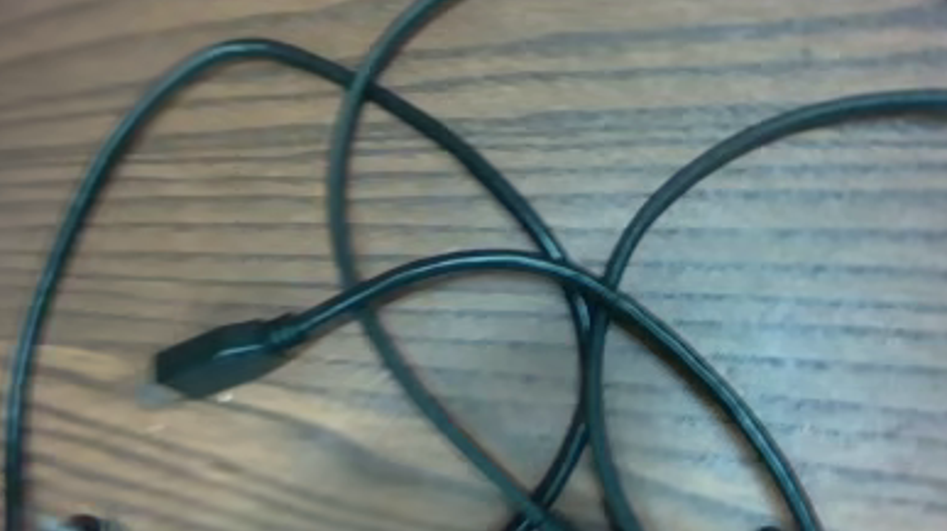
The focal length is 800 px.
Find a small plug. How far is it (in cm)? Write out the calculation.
Pixel: (233, 353)
Edges: (205, 334), (227, 389)
Apparent span = √((227 - 205)² + (389 - 334)²) = 59 px
Real span ≈ 1.5 cm
Distance = focal length × real span / apparent span = 800 × 1.5 / 59 = 20.3 cm
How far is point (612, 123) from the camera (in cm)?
19.4
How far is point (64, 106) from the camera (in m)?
0.224
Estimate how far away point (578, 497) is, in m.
0.179
